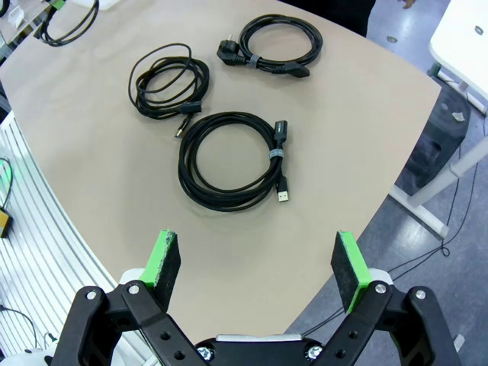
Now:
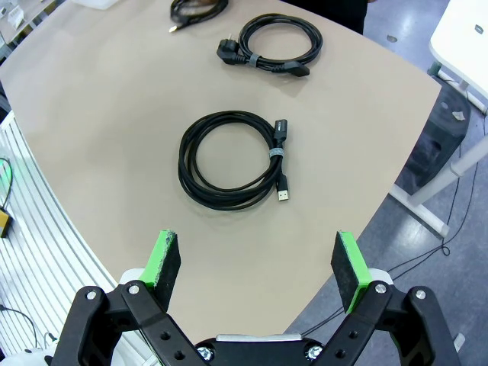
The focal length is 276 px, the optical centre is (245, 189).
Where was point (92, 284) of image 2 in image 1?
[92, 284]
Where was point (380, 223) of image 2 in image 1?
[379, 224]
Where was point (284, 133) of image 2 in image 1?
[284, 134]
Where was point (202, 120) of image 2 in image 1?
[202, 121]
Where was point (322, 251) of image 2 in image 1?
[321, 252]
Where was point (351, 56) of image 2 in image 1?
[351, 57]
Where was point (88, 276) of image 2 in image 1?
[88, 276]
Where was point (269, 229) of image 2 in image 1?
[269, 229]
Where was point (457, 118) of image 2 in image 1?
[457, 119]
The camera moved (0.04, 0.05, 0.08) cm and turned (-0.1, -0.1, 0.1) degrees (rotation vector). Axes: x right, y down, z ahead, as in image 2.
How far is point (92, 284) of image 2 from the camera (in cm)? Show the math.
Match in image 1: (92, 284)
Lens distortion: too large to triangulate
Depth ≈ 50.0 cm
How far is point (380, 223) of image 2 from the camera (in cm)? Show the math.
Match in image 1: (379, 224)
Lens distortion: too large to triangulate
Depth ≈ 116.3 cm
